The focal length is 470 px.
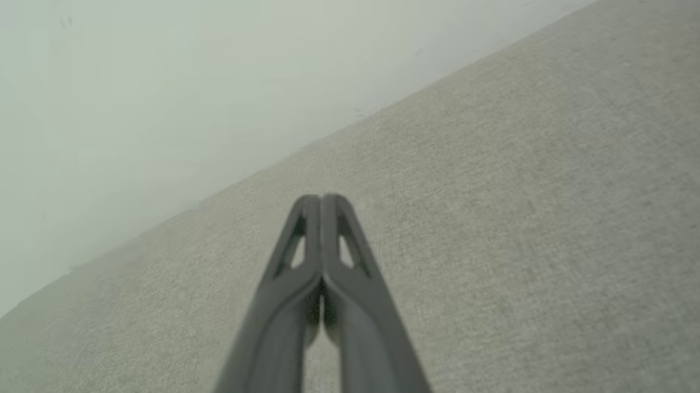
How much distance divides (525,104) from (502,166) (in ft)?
0.22

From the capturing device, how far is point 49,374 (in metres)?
0.40

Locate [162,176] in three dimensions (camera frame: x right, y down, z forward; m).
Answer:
(-0.305, -0.033, 0.730)

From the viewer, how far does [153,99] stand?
65.0 cm

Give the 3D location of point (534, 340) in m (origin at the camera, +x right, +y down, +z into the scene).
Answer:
(0.078, 0.061, 0.201)

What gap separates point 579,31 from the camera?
0.38 metres

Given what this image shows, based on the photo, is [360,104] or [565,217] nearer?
[565,217]

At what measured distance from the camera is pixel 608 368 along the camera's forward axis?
0.18 meters

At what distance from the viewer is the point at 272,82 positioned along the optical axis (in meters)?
0.63

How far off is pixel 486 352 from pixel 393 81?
0.48 m

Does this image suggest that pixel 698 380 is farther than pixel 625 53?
No

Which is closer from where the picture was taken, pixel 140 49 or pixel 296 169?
pixel 296 169

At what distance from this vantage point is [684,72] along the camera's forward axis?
0.900 ft

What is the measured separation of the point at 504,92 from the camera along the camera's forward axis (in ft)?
1.17

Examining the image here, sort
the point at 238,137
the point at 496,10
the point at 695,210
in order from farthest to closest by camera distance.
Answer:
1. the point at 238,137
2. the point at 496,10
3. the point at 695,210

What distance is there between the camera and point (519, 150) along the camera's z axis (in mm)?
293

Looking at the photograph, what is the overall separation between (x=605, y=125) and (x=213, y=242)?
0.32 metres

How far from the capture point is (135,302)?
16.18 inches

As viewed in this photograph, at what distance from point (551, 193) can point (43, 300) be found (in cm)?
63.6

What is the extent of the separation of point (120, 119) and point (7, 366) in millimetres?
364

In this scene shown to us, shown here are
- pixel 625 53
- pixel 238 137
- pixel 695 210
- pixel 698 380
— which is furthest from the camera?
pixel 238 137

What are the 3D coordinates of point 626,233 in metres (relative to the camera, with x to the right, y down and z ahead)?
(0.125, 0.016, 0.216)

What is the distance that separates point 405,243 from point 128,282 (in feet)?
1.04
